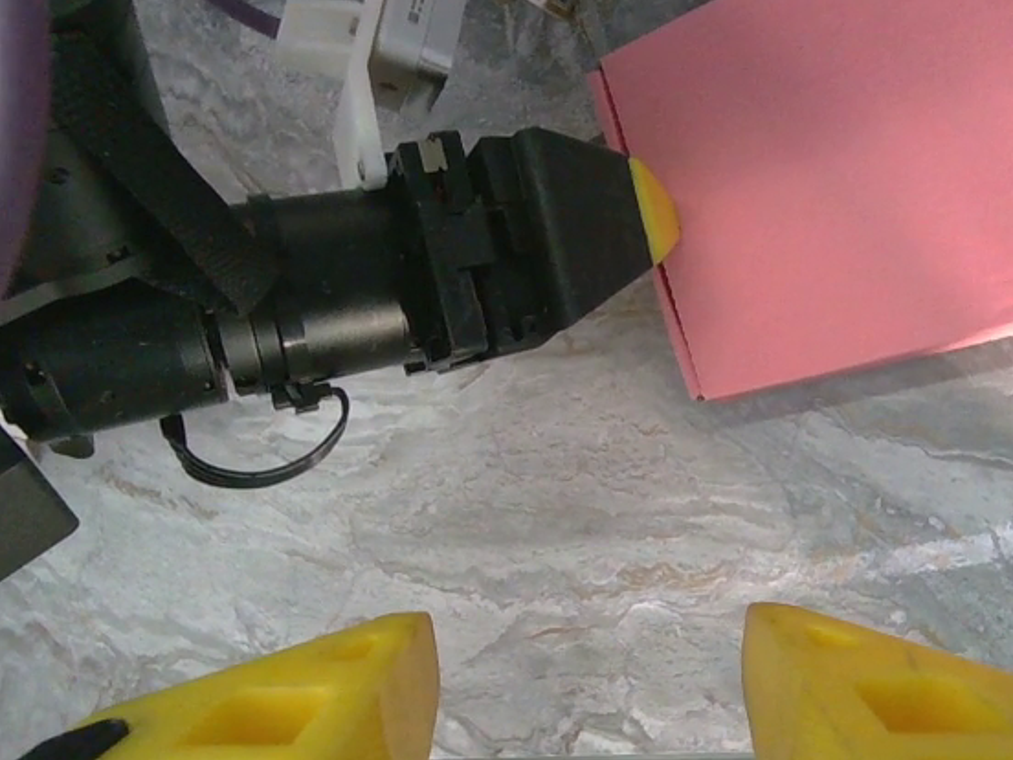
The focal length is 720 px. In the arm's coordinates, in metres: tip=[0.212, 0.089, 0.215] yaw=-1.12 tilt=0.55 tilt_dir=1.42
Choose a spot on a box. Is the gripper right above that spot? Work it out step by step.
Box: pixel (911, 133)
Spot straight below the gripper: (827, 395)
Error right in the picture ~ 0.027 m
Error up in the picture ~ 0.089 m
Picture right, in the arm's axes = (cos(yaw), sin(yaw)) = (cos(-1.12), sin(-1.12)) = (0.436, -0.900)
Picture up, in the arm's axes = (-sin(yaw), cos(yaw)) = (0.900, 0.436)
Move = error right * picture right + error up * picture up = 0.027 * (0.436, -0.900) + 0.089 * (0.900, 0.436) = (0.092, 0.015) m
Goal = tip + move = (0.212, 0.089) + (0.092, 0.015) = (0.304, 0.104) m
Distance to move = sqrt(0.092**2 + 0.015**2) = 0.093 m
Lined up (within 0.02 m)? 0.093 >= 0.02, so no
